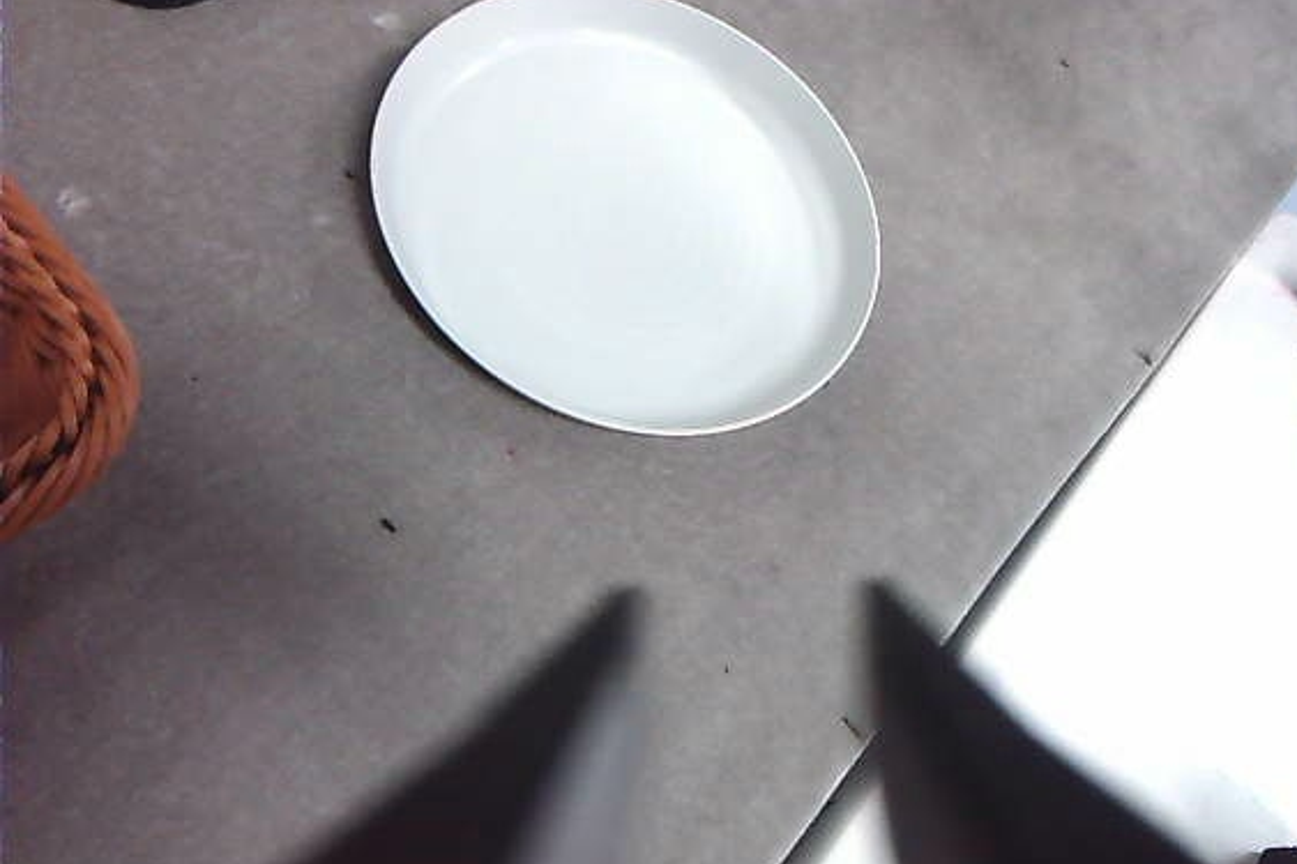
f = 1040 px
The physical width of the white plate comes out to 7.3 inches.
